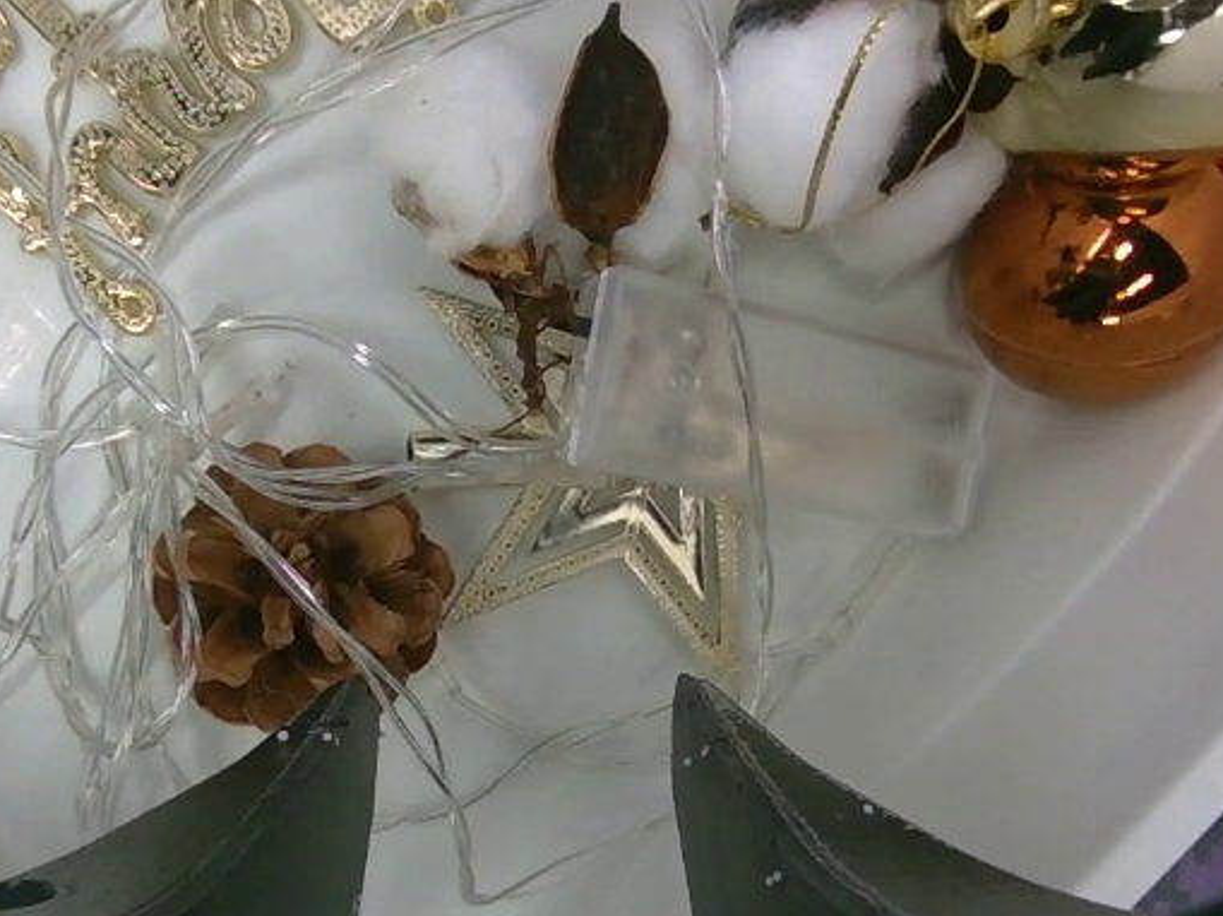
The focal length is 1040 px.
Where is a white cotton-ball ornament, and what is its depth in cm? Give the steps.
Pixel: (464, 123)
Edge pixels: (399, 193), (555, 107)
Apparent size = √((555 − 399)² + (193 − 107)²) = 178 px
Actual size ≈ 2.8 cm
Depth = focal length × actual size ÷ apparent size = 1040 × 2.8 ÷ 178 = 16.4 cm
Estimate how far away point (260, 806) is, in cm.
9.5
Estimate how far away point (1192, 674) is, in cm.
14.2
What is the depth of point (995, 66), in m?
0.147
